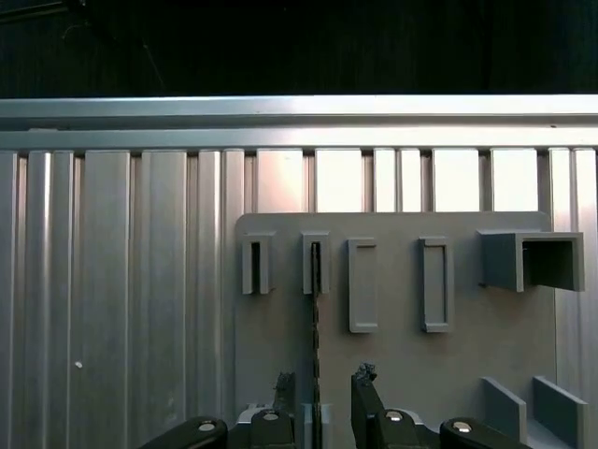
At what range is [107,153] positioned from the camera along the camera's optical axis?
0.253m

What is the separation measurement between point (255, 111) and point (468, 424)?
214 millimetres

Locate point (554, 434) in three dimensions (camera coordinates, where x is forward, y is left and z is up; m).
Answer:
(0.217, -0.152, -0.121)

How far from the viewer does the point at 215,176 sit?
0.825 ft

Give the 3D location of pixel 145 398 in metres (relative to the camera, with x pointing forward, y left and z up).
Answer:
(0.247, 0.103, -0.114)

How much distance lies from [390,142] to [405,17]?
1042 mm

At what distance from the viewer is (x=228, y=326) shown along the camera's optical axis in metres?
0.246

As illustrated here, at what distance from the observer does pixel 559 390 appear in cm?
21.8

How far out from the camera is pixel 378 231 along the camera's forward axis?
0.242 metres

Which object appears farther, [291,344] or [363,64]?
[363,64]

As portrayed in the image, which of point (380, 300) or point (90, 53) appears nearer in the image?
point (380, 300)

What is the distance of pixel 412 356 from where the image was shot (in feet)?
0.786

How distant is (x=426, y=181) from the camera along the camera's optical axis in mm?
252

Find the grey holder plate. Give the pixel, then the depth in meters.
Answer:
(392, 366), 0.240 meters

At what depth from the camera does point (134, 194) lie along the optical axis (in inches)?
9.97

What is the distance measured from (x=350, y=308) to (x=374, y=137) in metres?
0.114

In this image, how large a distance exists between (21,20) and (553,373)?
149.5 centimetres

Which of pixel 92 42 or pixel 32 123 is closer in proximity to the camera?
pixel 32 123
